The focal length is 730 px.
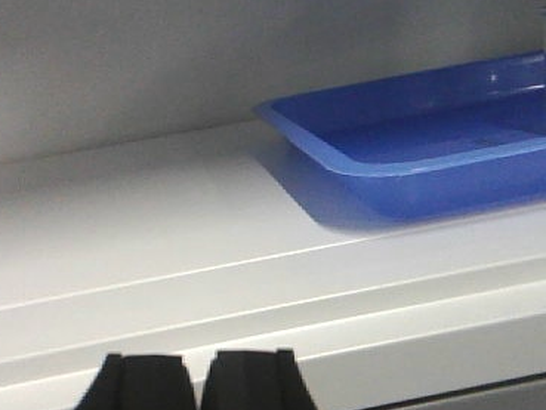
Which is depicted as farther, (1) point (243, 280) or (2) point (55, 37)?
(2) point (55, 37)

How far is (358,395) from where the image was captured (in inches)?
10.14

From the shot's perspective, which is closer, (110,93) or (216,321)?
(216,321)

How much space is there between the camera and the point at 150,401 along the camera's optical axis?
9.7cm

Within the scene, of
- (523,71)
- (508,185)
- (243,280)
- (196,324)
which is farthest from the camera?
(523,71)

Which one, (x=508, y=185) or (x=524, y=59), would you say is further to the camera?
(x=524, y=59)

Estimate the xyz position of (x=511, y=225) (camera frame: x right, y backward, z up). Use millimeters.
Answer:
(102, -331, -9)

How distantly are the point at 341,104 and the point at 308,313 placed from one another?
0.312m

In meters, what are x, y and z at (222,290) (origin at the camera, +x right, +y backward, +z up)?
(-0.021, -0.306, -0.036)

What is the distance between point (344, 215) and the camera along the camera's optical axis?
37.2cm

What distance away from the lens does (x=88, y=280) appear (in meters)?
0.337

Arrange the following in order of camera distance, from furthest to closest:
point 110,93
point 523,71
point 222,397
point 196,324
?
point 110,93, point 523,71, point 196,324, point 222,397

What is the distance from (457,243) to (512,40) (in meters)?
0.459

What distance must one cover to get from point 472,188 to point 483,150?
0.018 metres

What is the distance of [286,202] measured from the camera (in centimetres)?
41.0

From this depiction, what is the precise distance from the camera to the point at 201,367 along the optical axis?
0.243m

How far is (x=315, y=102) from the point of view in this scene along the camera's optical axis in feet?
1.846

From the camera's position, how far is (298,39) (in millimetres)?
676

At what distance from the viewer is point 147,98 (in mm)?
659

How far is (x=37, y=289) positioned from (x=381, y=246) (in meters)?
0.158

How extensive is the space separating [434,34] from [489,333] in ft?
1.609

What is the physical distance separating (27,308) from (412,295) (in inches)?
6.40

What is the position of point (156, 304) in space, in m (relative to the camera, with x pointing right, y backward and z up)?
(-0.048, -0.300, -0.041)
